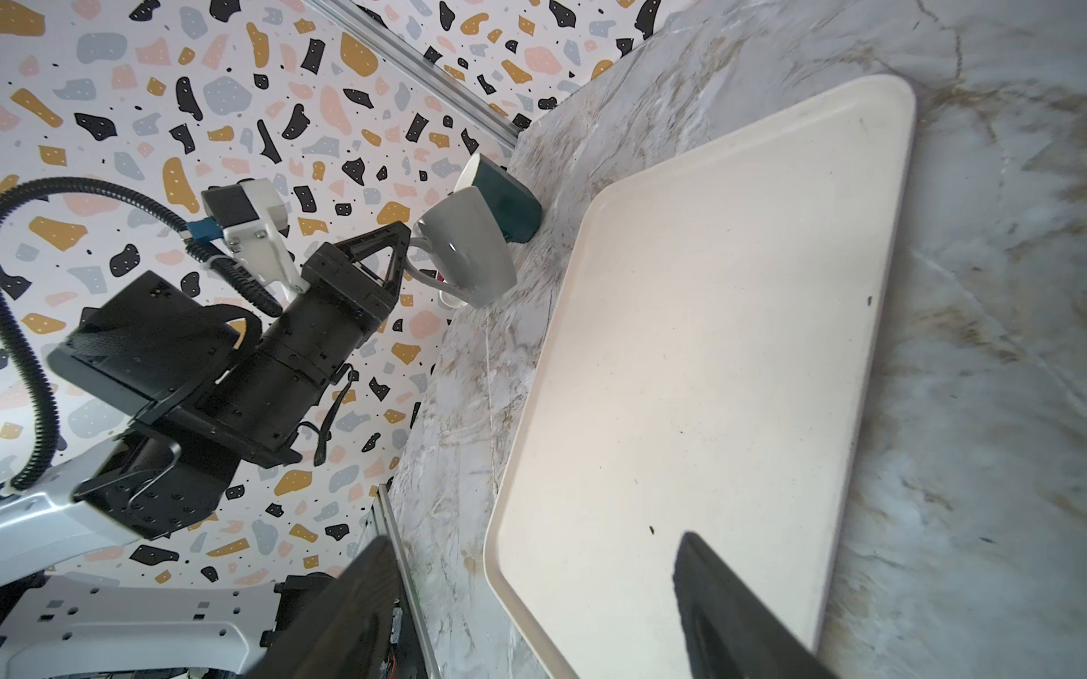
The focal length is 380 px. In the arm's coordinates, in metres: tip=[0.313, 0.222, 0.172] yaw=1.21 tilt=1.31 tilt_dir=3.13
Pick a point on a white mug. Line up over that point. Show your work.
White mug: at (462, 239)
Where the gripper would land: (812, 605)
Error right in the image ≈ -0.142 m
Error up in the image ≈ 0.278 m
Image right, in the arm's axes = (cos(yaw), sin(yaw)) = (cos(1.21), sin(1.21)) = (0.353, 0.936)
Image up, in the arm's axes = (-sin(yaw), cos(yaw)) = (-0.936, 0.353)
Move = error right · image right + error up · image up = -0.142 · (0.353, 0.936) + 0.278 · (-0.936, 0.353) = (-0.310, -0.035) m
New position = tip + move = (0.313, 0.222) + (-0.310, -0.035) = (0.003, 0.187) m
Length of the move = √((-0.310)² + (-0.035)²) = 0.312 m
Lined up before moving (within 0.02 m)? 0.312 ≥ 0.02, so no
